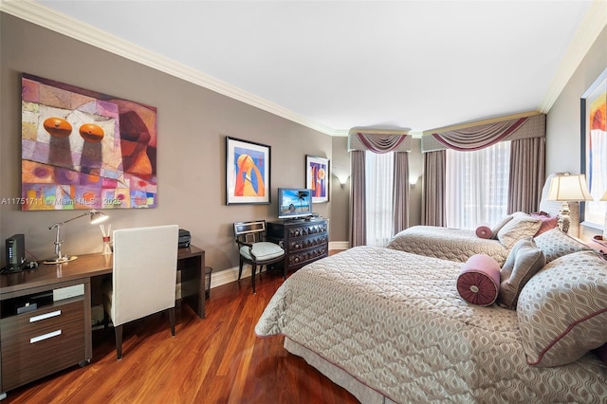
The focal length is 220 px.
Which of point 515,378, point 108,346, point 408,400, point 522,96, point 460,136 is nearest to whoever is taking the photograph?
point 515,378

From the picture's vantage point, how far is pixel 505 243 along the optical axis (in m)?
2.62

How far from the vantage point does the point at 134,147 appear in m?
2.28

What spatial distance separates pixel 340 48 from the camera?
2201 millimetres

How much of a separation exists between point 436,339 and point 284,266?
242 cm

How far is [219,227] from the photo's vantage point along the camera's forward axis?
303 centimetres

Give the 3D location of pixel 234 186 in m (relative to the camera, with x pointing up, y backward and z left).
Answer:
(0.22, -3.14, 0.98)

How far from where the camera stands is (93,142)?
6.71ft

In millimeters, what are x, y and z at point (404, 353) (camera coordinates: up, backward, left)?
(-802, -1166, -536)

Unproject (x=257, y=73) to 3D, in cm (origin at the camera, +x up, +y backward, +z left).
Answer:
(157, -268, 56)

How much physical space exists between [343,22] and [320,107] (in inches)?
71.7

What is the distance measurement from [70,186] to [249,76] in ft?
7.06

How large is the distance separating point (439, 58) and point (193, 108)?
9.37 ft

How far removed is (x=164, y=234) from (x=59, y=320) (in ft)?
2.63

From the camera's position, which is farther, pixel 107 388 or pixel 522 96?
pixel 522 96

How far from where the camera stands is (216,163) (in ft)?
9.73

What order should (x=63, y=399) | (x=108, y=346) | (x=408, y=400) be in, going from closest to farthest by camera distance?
1. (x=408, y=400)
2. (x=63, y=399)
3. (x=108, y=346)

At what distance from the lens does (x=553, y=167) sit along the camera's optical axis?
3.28 metres

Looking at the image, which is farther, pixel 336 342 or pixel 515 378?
pixel 336 342

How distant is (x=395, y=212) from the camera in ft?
16.6

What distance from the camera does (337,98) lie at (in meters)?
3.33

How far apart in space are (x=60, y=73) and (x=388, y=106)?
392cm

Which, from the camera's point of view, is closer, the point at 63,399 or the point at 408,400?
the point at 408,400
